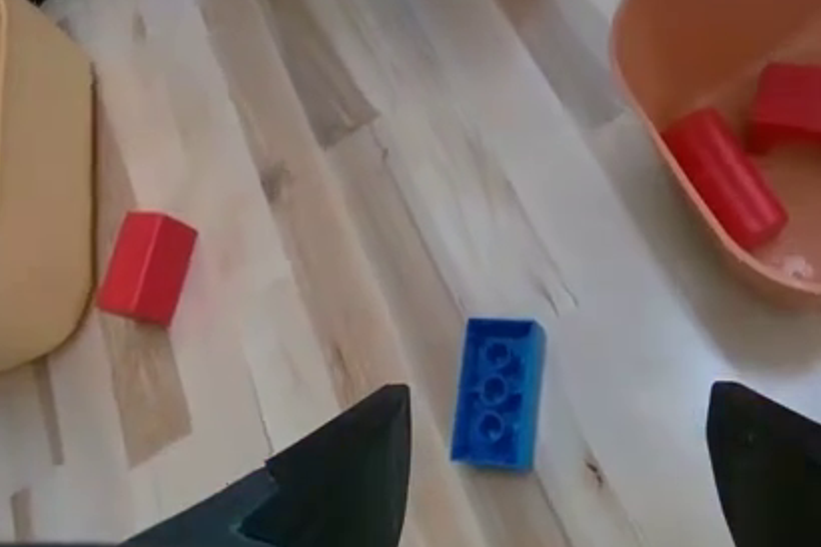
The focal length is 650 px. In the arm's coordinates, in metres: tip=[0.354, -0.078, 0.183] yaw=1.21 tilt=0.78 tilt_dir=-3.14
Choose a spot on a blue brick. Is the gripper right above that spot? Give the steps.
Blue brick: at (495, 391)
Spot straight below the gripper: (662, 495)
Error right in the image: about -0.067 m
Error up in the image: about 0.045 m
Image right, in the arm's axes = (cos(yaw), sin(yaw)) = (cos(1.21), sin(1.21)) = (0.353, 0.936)
Image up, in the arm's axes = (-sin(yaw), cos(yaw)) = (-0.936, 0.353)
Move = error right * image right + error up * image up = -0.067 * (0.353, 0.936) + 0.045 * (-0.936, 0.353) = (-0.066, -0.047) m
New position = tip + move = (0.354, -0.078) + (-0.066, -0.047) = (0.288, -0.125) m
Length of the move = sqrt((-0.066)^2 + (-0.047)^2) = 0.081 m
Lined up (within 0.02 m)? 0.081 >= 0.02, so no
